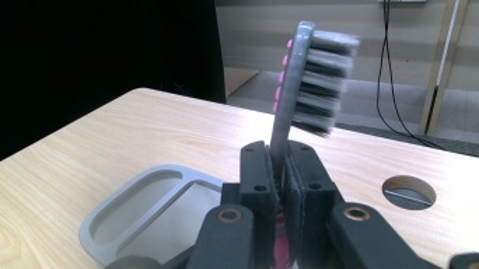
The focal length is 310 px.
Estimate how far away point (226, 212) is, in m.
0.072
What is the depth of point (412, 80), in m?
1.307
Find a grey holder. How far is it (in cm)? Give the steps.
Position in the image: (146, 222)
Endpoints: (95, 259), (211, 177)
Span in the image = sqrt((211 - 95)^2 + (259 - 177)^2) = 142 px
Real span: about 7.9 cm
Distance = focal length * real span / span in the image = 310 * 7.9 / 142 = 17.2 cm
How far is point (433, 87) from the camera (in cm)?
127.1
